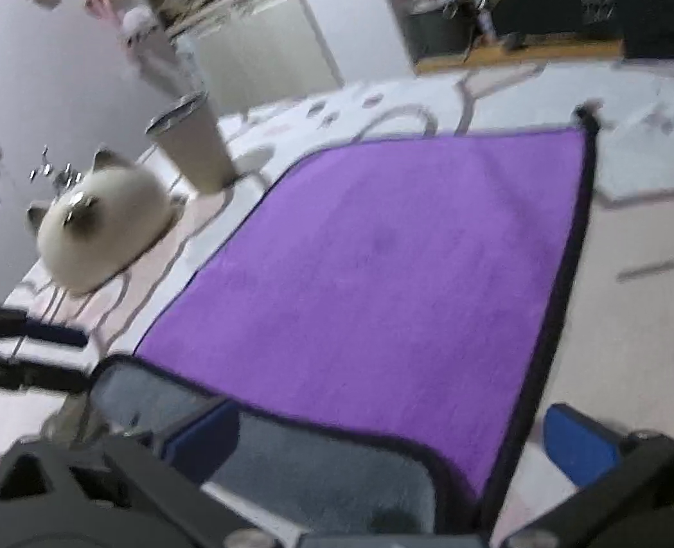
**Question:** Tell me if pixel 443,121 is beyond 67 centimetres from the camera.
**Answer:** no

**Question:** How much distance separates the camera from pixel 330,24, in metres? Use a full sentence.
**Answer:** Pixel 330,24 appears at a camera distance of 2.123 metres.

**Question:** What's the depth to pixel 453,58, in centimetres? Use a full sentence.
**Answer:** Relative to the camera, pixel 453,58 sits at a depth of 201.1 centimetres.

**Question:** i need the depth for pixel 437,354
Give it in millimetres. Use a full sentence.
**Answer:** Along the camera's viewing axis, pixel 437,354 is 243 millimetres out.

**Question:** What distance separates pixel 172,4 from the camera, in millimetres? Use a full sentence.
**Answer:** Looking through the camera, pixel 172,4 is about 3022 millimetres away.

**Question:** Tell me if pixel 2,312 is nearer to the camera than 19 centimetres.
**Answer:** no

